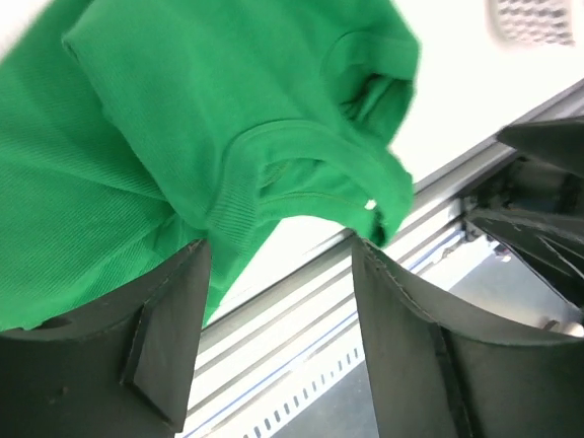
The TCP must translate sideways to align with the cloth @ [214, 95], by 1.3 inches to the left.
Measured from the camera, the cloth is 7.7 inches away.
